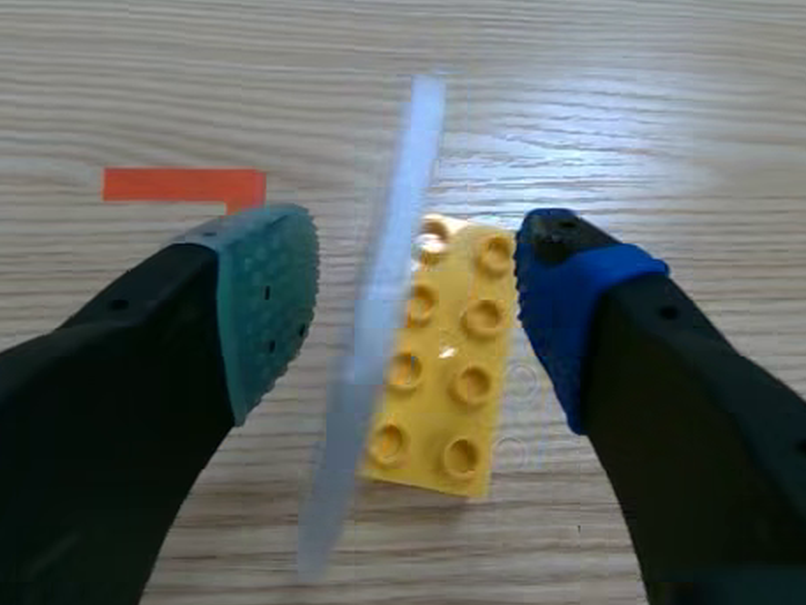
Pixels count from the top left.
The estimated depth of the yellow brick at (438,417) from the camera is 16.1 centimeters.
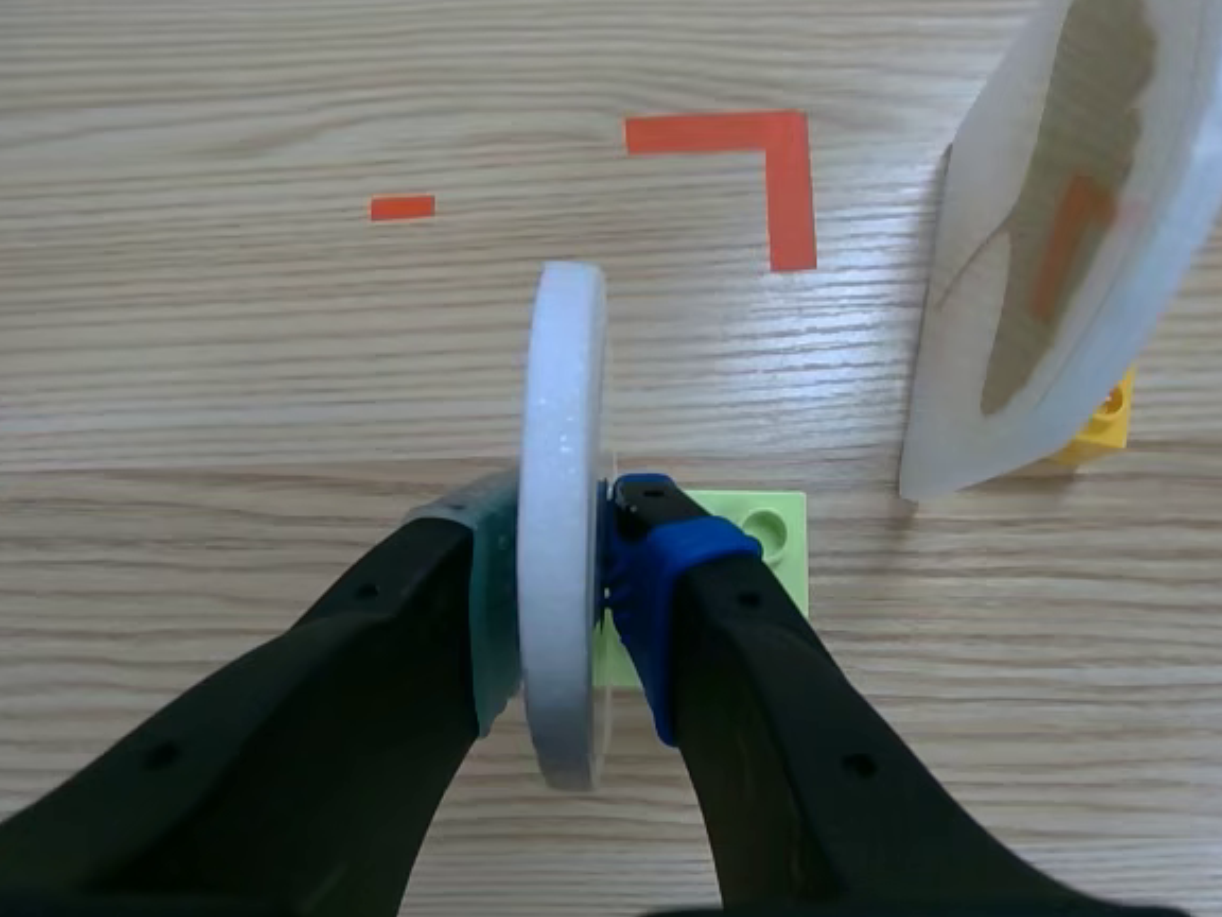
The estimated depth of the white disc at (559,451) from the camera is 8.6 centimeters.
